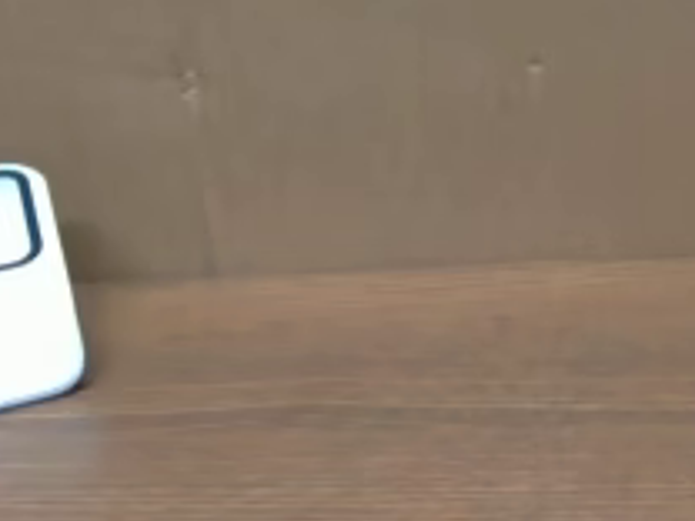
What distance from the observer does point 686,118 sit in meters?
0.583

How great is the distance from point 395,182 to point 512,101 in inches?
3.16

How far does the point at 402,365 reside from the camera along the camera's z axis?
0.532 meters

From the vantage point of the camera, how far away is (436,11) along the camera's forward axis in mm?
580

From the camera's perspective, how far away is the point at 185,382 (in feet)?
1.763

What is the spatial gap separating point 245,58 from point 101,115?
94mm

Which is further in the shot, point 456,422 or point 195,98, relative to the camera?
point 195,98

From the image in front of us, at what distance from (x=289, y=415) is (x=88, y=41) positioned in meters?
0.255

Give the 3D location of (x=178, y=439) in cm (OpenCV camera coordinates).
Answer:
(-7.6, 8.1, 49.1)

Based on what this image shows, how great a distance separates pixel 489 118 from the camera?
0.600 metres

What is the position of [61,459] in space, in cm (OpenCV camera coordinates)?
(-12.8, 9.0, 48.6)

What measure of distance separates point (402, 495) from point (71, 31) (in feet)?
1.107

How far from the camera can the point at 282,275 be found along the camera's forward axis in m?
0.650

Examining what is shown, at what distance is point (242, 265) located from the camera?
65.7 centimetres

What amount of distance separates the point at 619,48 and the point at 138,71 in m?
0.265

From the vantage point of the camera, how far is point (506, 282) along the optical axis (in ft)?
1.990

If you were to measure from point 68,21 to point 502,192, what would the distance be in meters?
0.261

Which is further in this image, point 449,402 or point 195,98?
point 195,98

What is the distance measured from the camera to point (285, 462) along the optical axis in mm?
464

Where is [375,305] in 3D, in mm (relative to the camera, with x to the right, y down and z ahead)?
(16, 25, 596)
